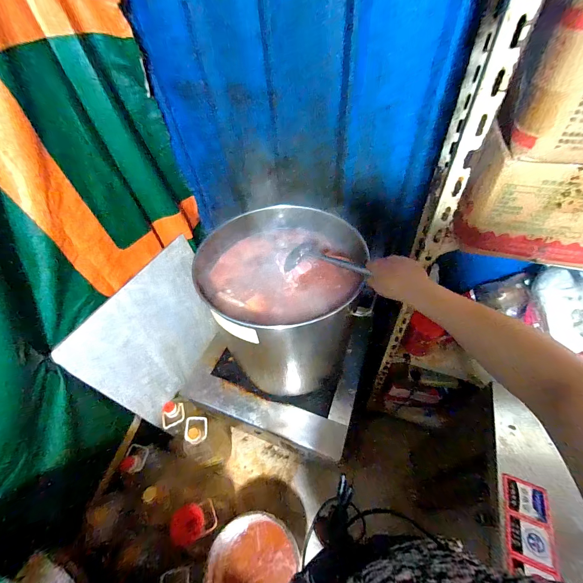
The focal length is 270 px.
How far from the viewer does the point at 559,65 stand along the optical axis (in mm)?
314

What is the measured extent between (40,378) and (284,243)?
0.82 metres

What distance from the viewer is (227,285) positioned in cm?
86.6

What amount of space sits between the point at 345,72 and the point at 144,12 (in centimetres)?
59.7

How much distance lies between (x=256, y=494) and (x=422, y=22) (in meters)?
1.71

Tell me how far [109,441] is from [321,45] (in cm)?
147.1

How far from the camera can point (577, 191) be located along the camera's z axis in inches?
15.13

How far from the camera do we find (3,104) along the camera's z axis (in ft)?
1.99

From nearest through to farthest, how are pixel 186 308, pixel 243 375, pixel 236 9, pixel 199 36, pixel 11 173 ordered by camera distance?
pixel 11 173 → pixel 236 9 → pixel 199 36 → pixel 243 375 → pixel 186 308

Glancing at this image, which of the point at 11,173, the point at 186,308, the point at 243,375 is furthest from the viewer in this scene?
the point at 186,308

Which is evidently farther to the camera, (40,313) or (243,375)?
(243,375)

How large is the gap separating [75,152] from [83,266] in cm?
32.7

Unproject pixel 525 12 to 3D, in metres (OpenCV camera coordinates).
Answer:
(0.275, -0.328, 0.321)

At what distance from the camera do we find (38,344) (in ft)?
2.48

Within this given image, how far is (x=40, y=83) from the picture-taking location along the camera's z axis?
0.67 metres

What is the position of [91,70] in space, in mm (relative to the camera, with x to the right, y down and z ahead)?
(-555, -614, 759)

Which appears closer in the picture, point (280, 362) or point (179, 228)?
point (280, 362)

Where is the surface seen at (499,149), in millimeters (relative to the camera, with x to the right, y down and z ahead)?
(322, -219, 423)

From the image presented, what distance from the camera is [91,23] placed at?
0.72m

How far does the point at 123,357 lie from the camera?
104.5 cm

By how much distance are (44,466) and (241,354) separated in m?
0.64

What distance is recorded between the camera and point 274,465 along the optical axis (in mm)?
1302

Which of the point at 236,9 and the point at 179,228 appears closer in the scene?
the point at 236,9
